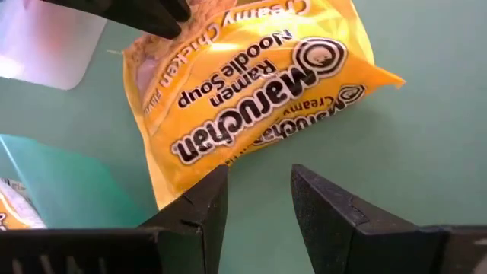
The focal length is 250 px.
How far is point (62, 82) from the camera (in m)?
0.242
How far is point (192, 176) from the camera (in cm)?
13.3
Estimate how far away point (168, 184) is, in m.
0.139
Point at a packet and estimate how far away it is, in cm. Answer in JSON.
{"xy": [276, 56], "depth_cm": 11.7}
